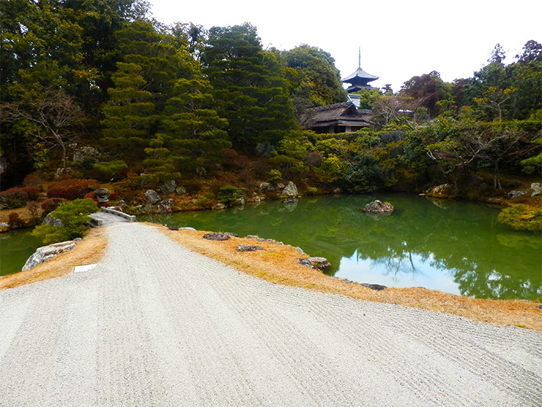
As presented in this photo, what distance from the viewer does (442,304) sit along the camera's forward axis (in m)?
4.56

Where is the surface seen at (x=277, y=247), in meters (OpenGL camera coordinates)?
(0.17, -1.17, -8.10)

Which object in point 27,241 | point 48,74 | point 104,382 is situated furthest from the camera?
point 48,74

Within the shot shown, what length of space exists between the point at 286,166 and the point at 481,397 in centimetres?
1887

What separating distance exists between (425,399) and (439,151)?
1676 centimetres

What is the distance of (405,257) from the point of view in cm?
891

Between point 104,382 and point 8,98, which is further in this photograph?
point 8,98

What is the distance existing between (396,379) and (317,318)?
4.27 ft

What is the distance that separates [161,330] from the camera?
3.73m

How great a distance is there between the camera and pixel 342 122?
25.8 meters

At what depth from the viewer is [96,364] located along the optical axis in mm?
3080

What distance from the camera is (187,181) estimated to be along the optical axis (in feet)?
56.4

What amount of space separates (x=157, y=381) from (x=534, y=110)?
2134cm

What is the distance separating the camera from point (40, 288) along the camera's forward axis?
16.6ft

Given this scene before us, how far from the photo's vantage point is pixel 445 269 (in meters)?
7.85

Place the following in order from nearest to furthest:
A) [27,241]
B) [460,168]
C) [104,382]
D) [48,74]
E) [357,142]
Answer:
[104,382]
[27,241]
[48,74]
[460,168]
[357,142]

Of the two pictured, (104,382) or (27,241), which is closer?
(104,382)

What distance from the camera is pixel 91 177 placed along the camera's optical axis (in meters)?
16.1

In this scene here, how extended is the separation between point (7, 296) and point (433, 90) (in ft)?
108

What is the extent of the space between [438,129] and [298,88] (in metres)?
14.7

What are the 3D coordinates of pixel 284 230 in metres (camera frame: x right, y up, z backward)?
(0.54, -1.06, -11.96)

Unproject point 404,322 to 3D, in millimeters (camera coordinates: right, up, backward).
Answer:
(1708, -1527, -3906)

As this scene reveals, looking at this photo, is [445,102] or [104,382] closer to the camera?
[104,382]
